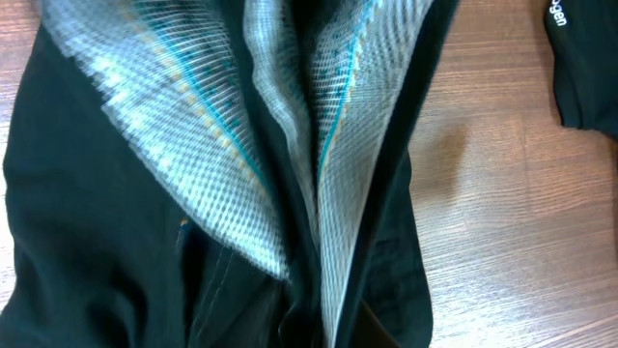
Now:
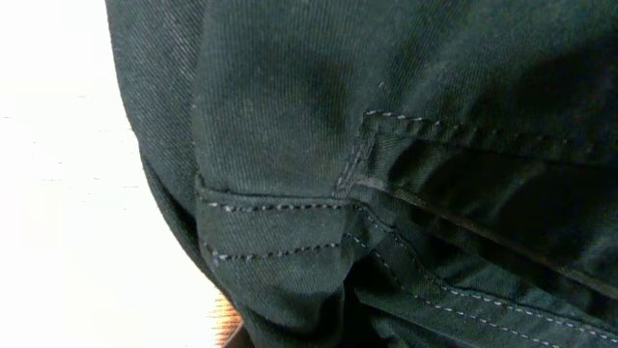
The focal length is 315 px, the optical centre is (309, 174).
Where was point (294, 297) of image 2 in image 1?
moved
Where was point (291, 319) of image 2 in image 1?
moved
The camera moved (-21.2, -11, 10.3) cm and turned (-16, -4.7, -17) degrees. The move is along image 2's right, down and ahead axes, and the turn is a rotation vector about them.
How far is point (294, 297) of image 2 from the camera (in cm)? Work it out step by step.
Match in image 1: it moved, so can't triangulate
Estimated depth ≈ 6.8 cm
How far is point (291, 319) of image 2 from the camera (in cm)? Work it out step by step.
Match in image 1: it moved, so can't triangulate
Estimated depth ≈ 6.8 cm
